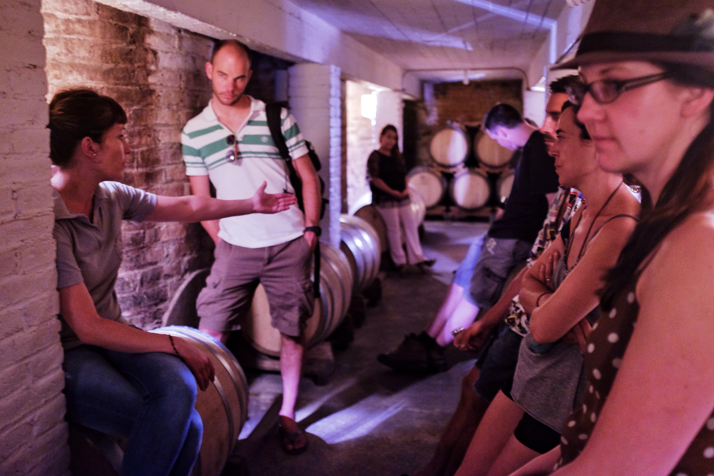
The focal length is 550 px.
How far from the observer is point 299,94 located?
4543 millimetres

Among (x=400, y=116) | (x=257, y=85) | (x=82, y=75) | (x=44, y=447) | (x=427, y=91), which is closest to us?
(x=44, y=447)

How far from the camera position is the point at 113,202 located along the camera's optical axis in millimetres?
1963

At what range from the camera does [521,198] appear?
288 cm

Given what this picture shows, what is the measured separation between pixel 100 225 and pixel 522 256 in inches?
81.4

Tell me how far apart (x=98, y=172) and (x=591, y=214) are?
61.2 inches

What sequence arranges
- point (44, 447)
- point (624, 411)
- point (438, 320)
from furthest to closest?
point (438, 320) → point (44, 447) → point (624, 411)

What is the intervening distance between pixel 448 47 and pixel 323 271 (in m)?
3.70

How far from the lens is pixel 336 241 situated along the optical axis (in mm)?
4430

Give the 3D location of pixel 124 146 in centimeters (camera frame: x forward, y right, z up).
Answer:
(196, -83, 33)

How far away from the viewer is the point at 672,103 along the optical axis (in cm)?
71

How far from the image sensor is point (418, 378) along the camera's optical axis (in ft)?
11.6

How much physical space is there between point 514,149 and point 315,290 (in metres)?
1.52

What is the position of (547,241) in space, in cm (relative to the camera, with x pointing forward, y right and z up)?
(203, 70, -1)

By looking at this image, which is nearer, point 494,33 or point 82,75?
point 82,75

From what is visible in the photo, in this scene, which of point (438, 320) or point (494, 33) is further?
point (494, 33)

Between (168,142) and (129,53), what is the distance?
504 millimetres

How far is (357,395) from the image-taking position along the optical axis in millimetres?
3334

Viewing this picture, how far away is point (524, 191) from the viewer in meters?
2.87

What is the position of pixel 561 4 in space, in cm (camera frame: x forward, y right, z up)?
(356, 132, 152)

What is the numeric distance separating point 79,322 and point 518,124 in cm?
252

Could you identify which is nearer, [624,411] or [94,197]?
[624,411]

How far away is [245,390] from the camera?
235 cm
